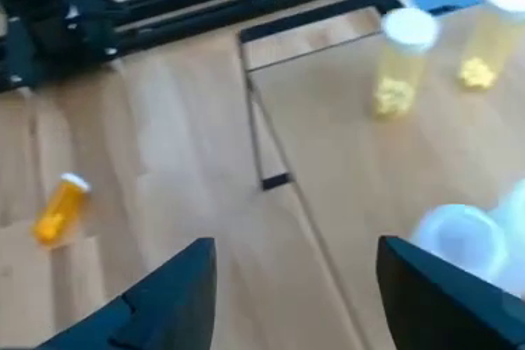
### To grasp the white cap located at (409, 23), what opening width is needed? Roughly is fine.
27 mm.

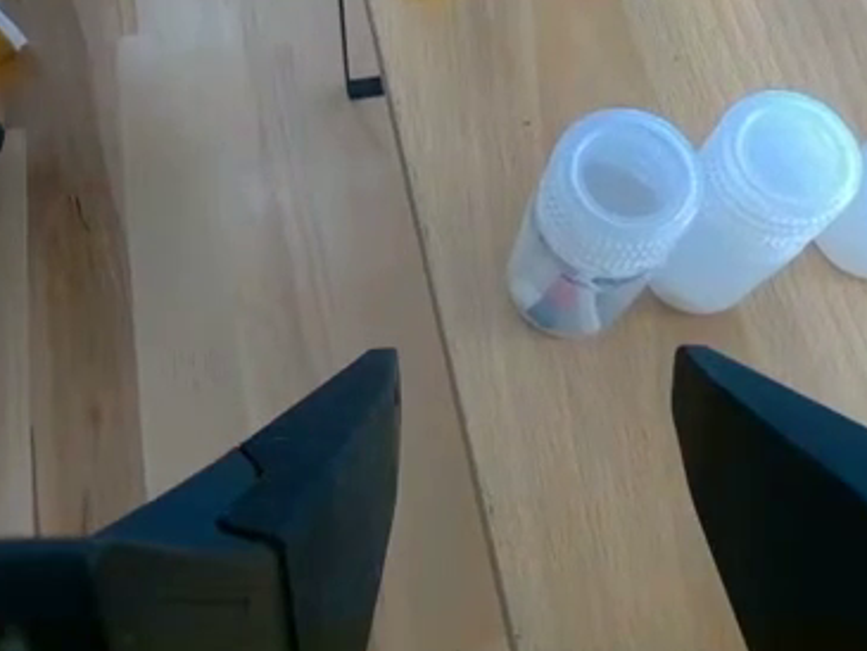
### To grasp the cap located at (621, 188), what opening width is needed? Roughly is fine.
30 mm.

